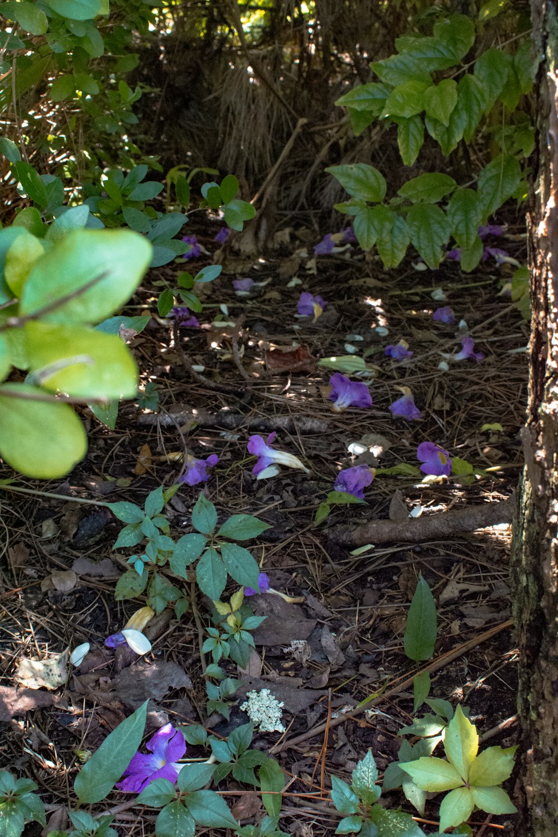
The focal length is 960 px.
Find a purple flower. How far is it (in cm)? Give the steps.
Pixel: (155, 761)
Edge pixels: (124, 792), (182, 733)
Span in the image = √((182 − 124)² + (792 − 733)²) = 83 px
Real span ≈ 7.1 cm
Depth = focal length × real span ÷ span in the image = 960 × 7.1 ÷ 83 = 82.1 cm
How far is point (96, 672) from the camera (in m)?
0.910
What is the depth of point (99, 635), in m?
0.945
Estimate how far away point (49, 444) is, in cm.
47.5
